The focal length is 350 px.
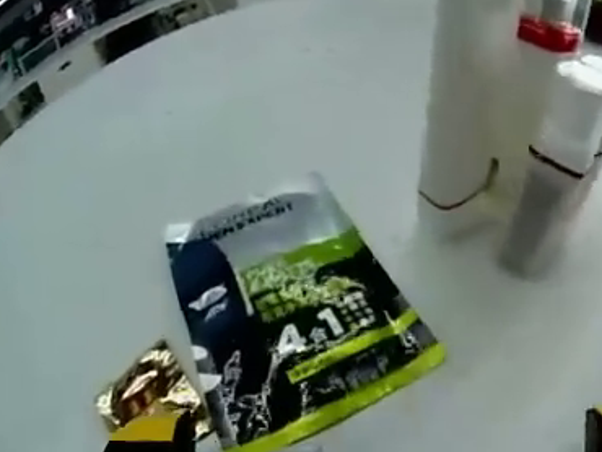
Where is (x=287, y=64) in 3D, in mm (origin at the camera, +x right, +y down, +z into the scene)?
(-27, -210, 416)

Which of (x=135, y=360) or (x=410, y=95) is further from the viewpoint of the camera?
(x=410, y=95)

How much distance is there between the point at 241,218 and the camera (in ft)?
0.76

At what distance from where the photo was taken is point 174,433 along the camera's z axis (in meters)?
0.09

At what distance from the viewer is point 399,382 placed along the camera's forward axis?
0.469 feet

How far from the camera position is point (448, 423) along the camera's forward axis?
0.413 feet

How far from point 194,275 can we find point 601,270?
25.9 centimetres

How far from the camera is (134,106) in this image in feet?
1.42

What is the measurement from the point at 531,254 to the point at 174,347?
0.663 feet

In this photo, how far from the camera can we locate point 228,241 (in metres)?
0.22

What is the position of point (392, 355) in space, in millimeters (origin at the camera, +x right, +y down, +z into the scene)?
(43, 62, 152)

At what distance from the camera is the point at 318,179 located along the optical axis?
0.809 feet

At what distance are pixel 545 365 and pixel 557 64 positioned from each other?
0.15m

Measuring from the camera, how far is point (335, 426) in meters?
0.14

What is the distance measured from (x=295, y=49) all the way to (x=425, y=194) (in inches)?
14.84

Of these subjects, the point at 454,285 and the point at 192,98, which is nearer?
the point at 454,285

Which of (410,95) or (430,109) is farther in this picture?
(410,95)
